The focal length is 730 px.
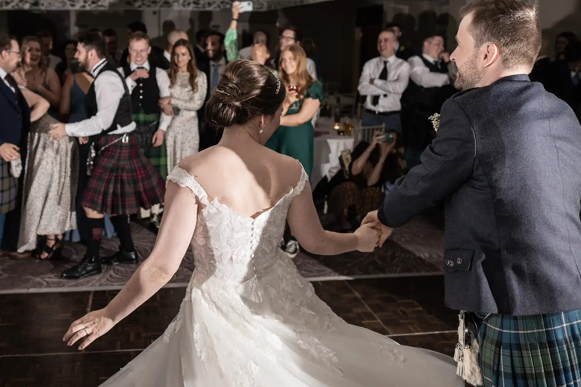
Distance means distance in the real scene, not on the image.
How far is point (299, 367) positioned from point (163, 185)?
130 inches

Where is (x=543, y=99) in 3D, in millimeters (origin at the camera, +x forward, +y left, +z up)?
(1844, -644, 240)

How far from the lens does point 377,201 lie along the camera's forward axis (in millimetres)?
6128

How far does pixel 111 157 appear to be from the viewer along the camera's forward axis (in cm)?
479

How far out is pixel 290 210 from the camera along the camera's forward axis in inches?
89.3

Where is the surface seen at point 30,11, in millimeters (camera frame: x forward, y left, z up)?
(7402, 2594, 1820)

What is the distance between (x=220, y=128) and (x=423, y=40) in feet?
21.1

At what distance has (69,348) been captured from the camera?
363cm

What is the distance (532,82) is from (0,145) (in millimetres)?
3739

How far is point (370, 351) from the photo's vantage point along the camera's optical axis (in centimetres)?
234

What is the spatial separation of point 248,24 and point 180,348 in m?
6.39

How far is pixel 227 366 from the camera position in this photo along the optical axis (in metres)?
2.05

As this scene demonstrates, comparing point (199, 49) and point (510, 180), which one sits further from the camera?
point (199, 49)

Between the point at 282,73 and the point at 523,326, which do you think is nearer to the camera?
the point at 523,326

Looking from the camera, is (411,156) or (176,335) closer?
(176,335)

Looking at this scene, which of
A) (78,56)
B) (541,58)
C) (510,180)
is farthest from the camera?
(541,58)

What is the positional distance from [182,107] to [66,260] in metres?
1.65

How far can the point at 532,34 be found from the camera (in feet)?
6.10

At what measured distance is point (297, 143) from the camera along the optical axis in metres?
5.49

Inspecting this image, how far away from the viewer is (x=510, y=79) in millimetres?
1864

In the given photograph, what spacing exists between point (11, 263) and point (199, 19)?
3.80m

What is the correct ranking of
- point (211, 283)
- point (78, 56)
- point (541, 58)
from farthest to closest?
point (541, 58) > point (78, 56) > point (211, 283)

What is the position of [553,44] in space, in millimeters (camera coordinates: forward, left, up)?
(7363, -2672, 1511)
